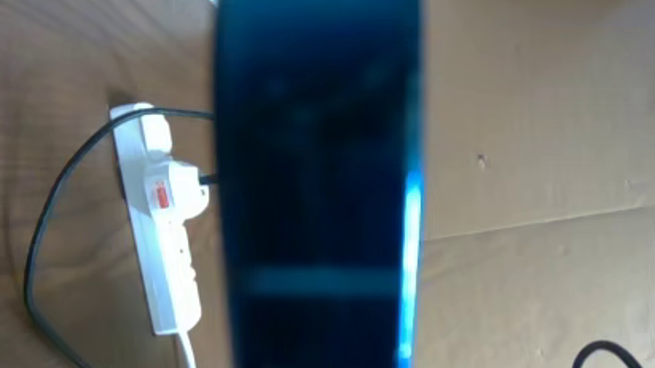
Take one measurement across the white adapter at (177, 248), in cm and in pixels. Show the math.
Actual size ≈ 19.5 cm
Edge pixels: (149, 115), (194, 325)
Apparent size = √((194 - 149)² + (325 - 115)²) = 215 px
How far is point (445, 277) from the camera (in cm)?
85.8
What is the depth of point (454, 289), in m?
0.86
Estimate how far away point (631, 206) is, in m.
0.80
